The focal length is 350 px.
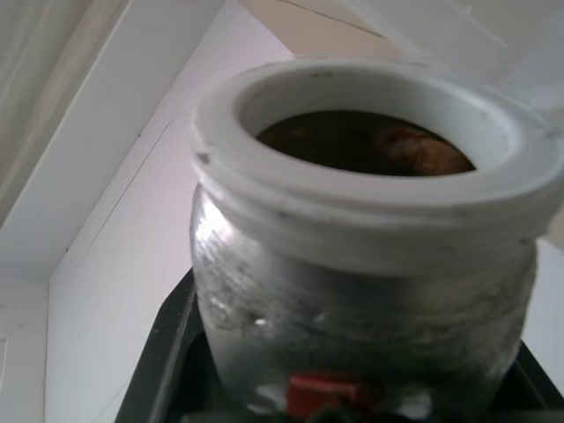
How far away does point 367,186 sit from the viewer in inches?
2.36

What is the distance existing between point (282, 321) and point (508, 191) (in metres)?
0.045

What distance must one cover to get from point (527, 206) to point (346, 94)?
1.51 inches

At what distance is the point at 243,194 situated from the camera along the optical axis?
60 mm

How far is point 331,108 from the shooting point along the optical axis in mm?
65

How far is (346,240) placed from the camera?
57mm

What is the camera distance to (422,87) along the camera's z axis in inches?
2.42

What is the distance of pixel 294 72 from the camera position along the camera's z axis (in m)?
0.063

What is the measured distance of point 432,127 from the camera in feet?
0.211

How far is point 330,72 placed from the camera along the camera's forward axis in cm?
6.2

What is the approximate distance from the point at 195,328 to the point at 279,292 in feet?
0.076

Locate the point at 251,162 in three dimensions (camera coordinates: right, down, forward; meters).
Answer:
(-0.006, -0.009, 0.063)

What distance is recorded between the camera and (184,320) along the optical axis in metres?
0.066

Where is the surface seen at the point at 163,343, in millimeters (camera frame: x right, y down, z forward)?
(-22, 24, 64)

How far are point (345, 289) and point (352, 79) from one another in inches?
1.46

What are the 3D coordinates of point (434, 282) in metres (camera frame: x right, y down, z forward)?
(0.023, 0.011, 0.052)

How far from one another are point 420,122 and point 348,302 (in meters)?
0.037
